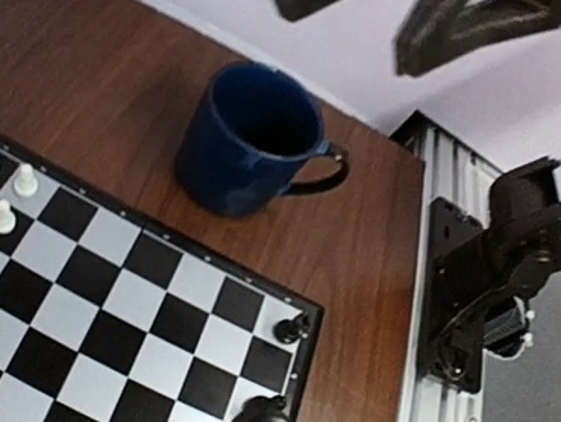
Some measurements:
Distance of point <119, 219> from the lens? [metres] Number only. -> 0.327
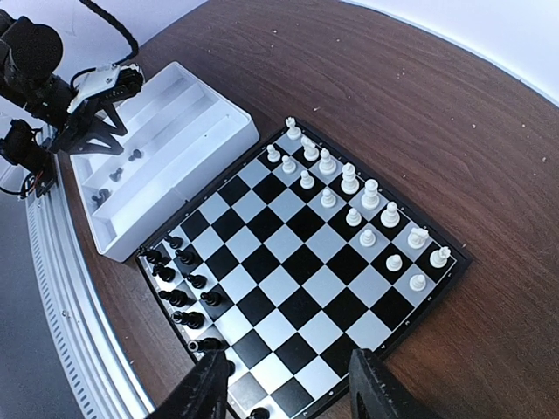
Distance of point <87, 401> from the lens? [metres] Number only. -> 0.285
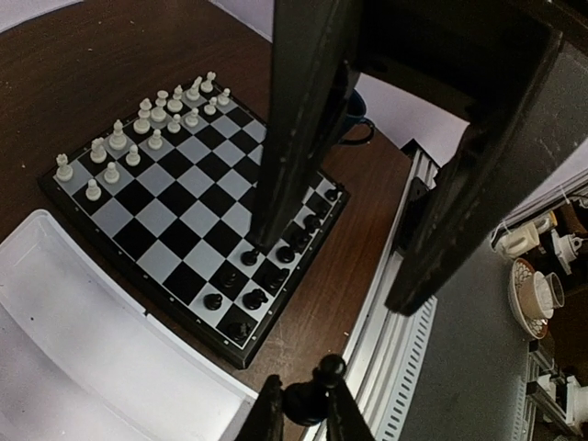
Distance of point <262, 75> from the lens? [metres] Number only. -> 0.491
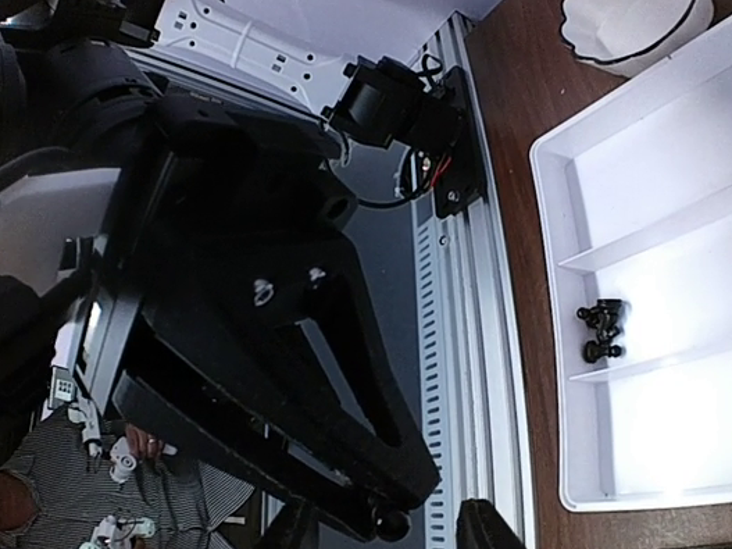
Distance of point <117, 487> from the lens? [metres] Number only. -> 0.852
